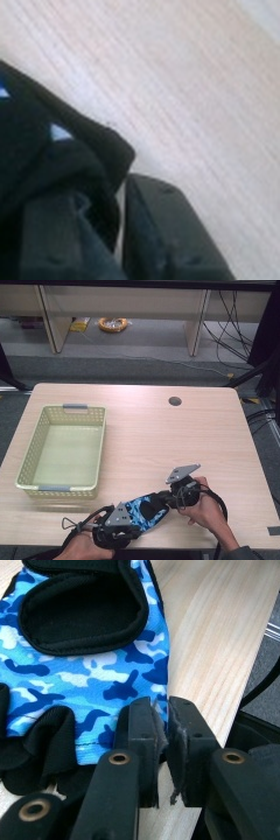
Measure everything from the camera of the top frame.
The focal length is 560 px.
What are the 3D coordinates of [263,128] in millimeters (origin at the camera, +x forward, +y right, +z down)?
(137, 28, -2)

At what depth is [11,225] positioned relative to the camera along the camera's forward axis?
82 millimetres

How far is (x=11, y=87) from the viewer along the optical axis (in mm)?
104

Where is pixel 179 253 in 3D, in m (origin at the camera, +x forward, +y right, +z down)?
(0.076, 0.005, 0.015)

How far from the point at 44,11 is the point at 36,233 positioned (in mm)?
88

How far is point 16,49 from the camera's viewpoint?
0.473 ft

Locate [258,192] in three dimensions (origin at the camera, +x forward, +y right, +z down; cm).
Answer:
(12.9, 2.6, 1.2)

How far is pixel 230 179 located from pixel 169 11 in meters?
0.049

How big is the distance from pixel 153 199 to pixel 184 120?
0.159ft

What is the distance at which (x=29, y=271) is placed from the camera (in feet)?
0.224

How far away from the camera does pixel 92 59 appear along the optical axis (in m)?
0.143

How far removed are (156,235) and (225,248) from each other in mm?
47

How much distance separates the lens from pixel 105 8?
0.151 m

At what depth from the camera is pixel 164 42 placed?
146 mm

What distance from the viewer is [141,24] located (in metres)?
0.149

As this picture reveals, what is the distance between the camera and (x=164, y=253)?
0.249 ft
